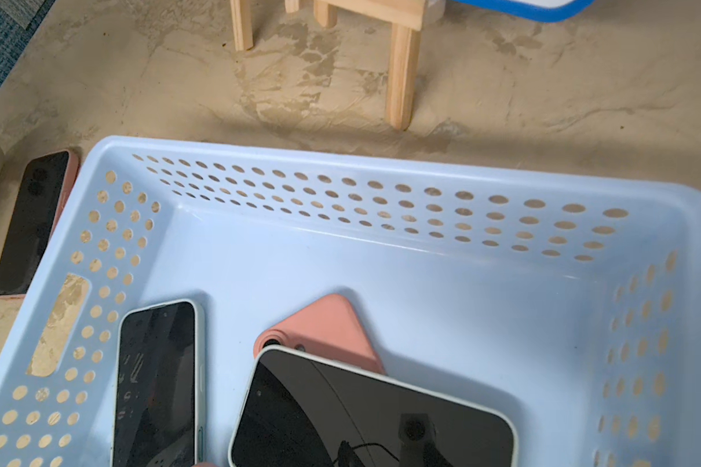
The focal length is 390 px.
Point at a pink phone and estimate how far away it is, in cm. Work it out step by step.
Position in the image: (52, 171)
Opposite edges: (2, 297), (59, 152)
Apparent size = √((59 - 2)² + (297 - 152)²) = 156 px
Real size ≈ 15.2 cm
Distance from the camera = focal length × real size / apparent size = 390 × 15.2 / 156 = 38.0 cm
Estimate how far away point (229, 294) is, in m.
0.305
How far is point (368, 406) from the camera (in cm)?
22.6
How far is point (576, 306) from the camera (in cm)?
22.0
